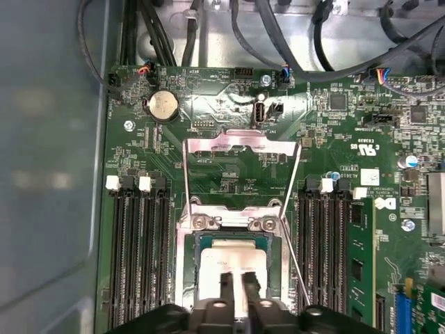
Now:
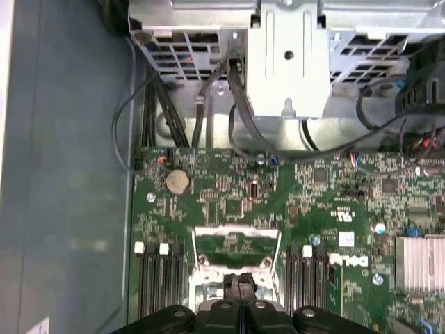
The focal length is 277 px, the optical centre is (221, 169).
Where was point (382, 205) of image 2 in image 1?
[410, 137]
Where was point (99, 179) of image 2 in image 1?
[56, 70]
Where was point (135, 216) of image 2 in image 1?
[109, 150]
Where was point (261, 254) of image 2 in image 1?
[268, 195]
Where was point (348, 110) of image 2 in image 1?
[366, 32]
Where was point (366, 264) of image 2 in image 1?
[393, 207]
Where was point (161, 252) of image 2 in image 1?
[141, 188]
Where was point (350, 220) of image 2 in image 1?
[373, 154]
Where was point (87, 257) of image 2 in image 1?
[35, 168]
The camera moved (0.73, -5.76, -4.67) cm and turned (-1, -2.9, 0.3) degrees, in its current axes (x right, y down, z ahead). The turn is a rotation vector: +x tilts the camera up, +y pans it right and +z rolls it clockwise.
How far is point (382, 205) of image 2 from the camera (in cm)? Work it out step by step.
Match in image 1: (410, 137)
Lens distortion: small
Without the rotation = (410, 137) rotated by (1, 2.9, -0.3) degrees = (432, 130)
Shift in y = 130 − 205 = -75 px
Pixels from centre = 130 − 169 = -39 px
Depth = (focal length × move down − pixels from centre × move ahead) / shift = (277 × (-5.76) − (-39) × (-4.67)) / (-75) = (-1595.52 − 182.13) / (-75) = -1777.65 / (-75) = 23.7 cm
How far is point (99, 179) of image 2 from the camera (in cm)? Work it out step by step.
Match in image 1: (56, 70)
Lens distortion: small
Without the rotation = (56, 70) rotated by (1, 2.9, -0.3) degrees = (73, 68)
Shift in y = 68 − 179 = -111 px
Pixels from centre = 68 − 169 = -101 px
Depth = (focal length × move down − pixels from centre × move ahead) / shift = (277 × (-5.76) − (-101) × (-4.67)) / (-111) = (-1595.52 − 471.67) / (-111) = -2067.19 / (-111) = 18.6 cm
